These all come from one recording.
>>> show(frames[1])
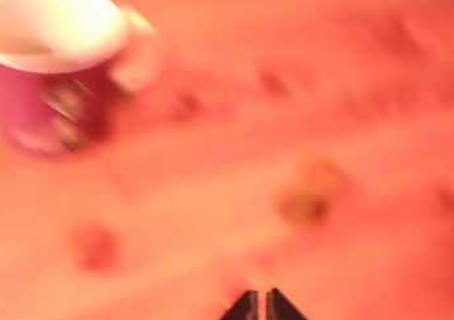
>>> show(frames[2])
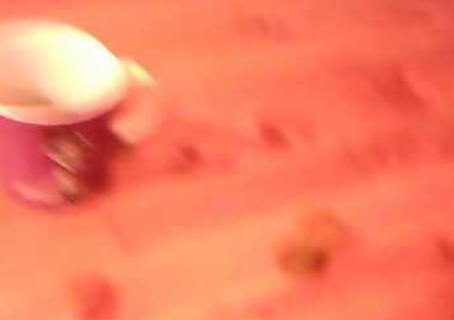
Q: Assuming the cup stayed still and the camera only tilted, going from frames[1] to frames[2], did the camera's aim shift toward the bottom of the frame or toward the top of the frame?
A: toward the top of the frame
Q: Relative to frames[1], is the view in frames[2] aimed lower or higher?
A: higher
